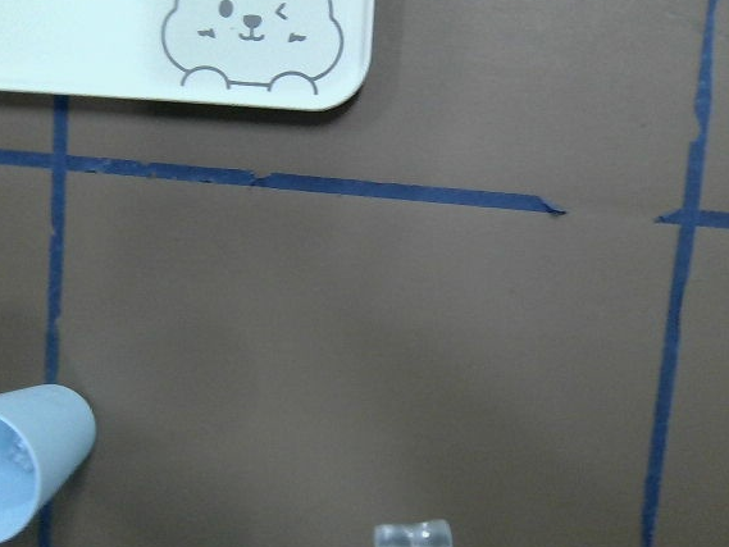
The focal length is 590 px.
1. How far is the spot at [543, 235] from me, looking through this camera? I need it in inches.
The spot at [543, 235] sits 14.4in from the camera.
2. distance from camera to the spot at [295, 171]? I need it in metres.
The spot at [295, 171] has a depth from the camera of 0.370m.
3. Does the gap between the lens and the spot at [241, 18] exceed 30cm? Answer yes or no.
Yes.
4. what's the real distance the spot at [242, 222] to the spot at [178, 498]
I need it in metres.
distance from the spot at [242, 222] to the spot at [178, 498] is roughly 0.189m
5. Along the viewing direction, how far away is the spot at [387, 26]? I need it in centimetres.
Along the camera's viewing axis, the spot at [387, 26] is 36.1cm out.
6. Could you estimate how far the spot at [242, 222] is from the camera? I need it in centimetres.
The spot at [242, 222] appears at a camera distance of 37.5cm.
